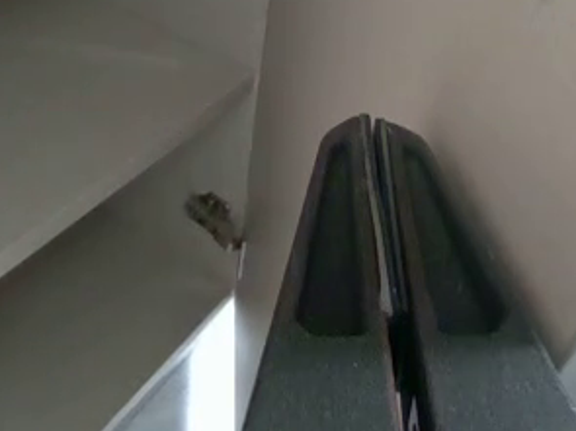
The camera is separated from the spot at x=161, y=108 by 46 centimetres.
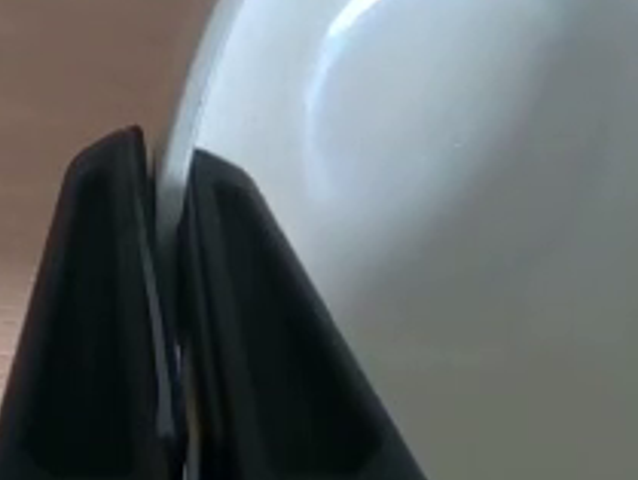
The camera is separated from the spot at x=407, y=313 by 17 centimetres.
